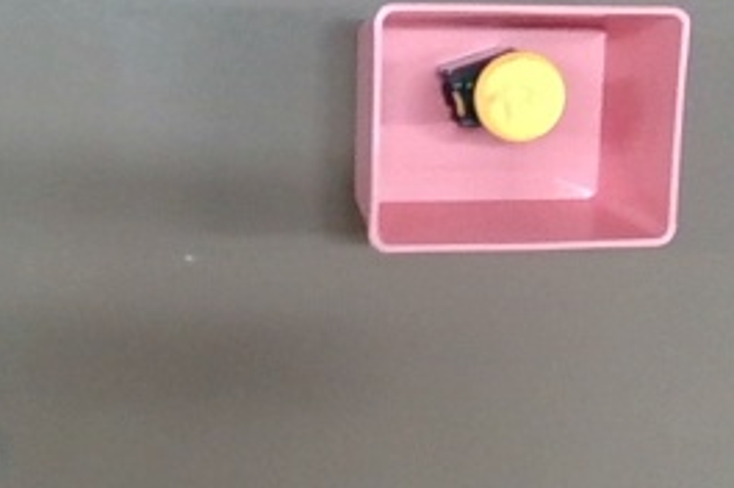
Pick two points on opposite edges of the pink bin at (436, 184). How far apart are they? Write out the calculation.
Actual size ≈ 14.9 cm
Edge pixels: (359, 126), (680, 131)
Apparent size = √((680 - 359)² + (131 - 126)²) = 321 px
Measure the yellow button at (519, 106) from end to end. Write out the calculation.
Actual size ≈ 3.8 cm
Edge pixels: (519, 51), (519, 140)
Apparent size = 140 - 51 = 89 px
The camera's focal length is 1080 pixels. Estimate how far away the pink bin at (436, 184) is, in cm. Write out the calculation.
Distance = focal length × actual size / apparent size = 1080 × 14.9 / 321 = 50.1 cm
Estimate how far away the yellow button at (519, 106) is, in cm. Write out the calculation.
Distance = focal length × actual size / apparent size = 1080 × 3.8 / 89 = 46.1 cm
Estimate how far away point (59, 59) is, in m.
0.512
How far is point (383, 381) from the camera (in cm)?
56.4
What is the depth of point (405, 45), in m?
0.531
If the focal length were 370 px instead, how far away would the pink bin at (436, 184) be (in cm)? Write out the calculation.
Distance = focal length × actual size / apparent size = 370 × 14.9 / 321 = 17.2 cm
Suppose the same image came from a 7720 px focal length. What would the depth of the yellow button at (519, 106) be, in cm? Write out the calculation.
Distance = focal length × actual size / apparent size = 7720 × 3.8 / 89 = 329.6 cm
